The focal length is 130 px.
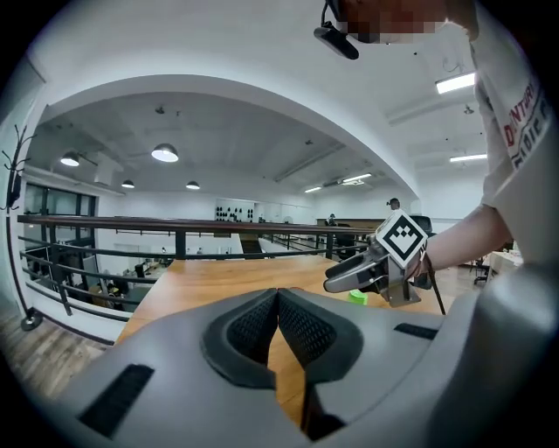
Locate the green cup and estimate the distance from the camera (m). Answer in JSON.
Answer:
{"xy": [357, 297], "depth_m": 0.275}

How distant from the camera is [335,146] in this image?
3.197 metres

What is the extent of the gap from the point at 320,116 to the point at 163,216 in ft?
20.459

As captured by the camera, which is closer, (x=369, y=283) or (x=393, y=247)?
(x=393, y=247)

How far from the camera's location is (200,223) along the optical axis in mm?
763

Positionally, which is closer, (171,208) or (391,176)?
(391,176)

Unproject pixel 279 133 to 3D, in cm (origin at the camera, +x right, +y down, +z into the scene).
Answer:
(9.2, -243.5, 308.4)

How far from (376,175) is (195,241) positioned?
25.777 feet

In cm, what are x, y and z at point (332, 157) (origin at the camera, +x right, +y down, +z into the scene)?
(180.2, -220.1, 379.3)

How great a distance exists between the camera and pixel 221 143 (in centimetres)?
351.5

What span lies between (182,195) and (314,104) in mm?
5828

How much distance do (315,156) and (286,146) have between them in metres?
1.070

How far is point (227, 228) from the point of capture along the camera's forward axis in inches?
32.38

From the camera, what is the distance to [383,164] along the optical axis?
1.776 meters

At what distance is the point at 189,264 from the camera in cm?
58.3

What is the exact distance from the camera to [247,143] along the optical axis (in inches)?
141.73

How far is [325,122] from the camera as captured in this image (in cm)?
114.7

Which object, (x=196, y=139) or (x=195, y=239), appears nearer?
(x=196, y=139)
